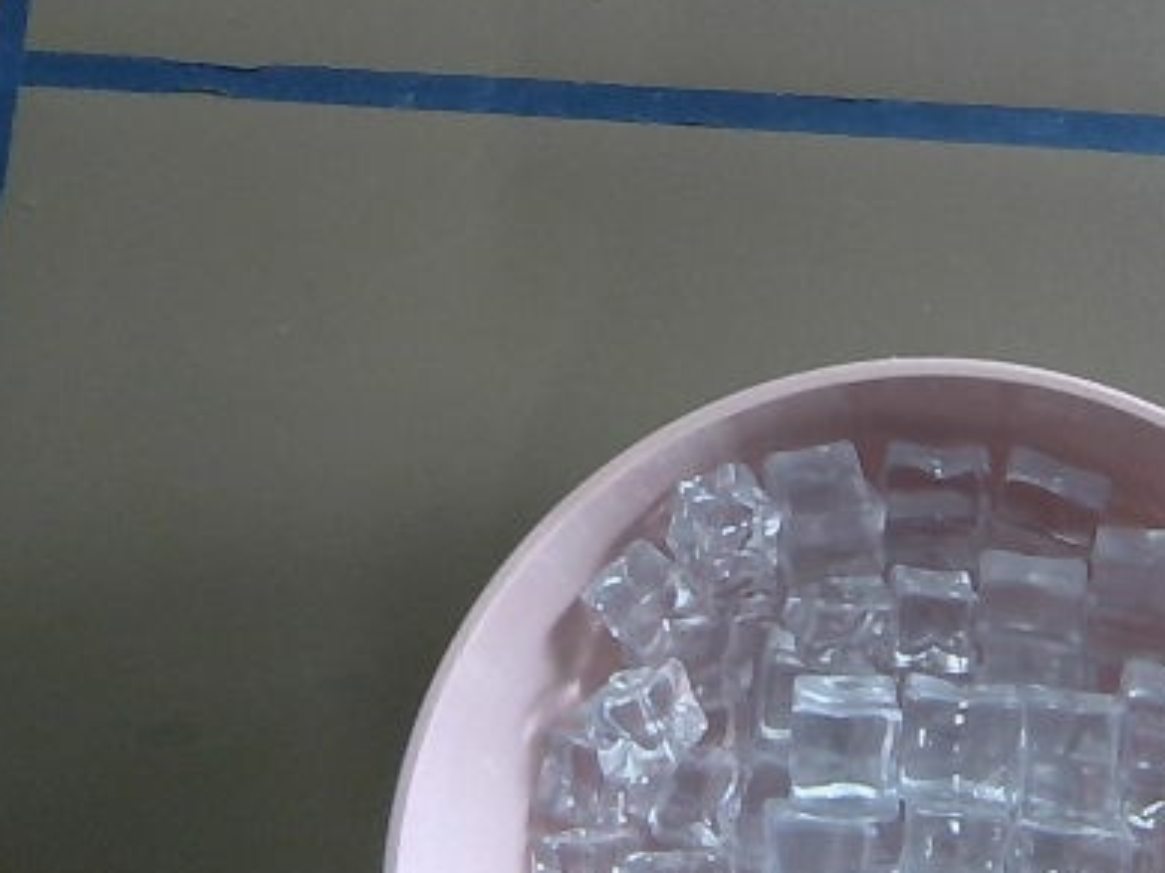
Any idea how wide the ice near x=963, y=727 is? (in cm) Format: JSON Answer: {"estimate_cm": 2.4}
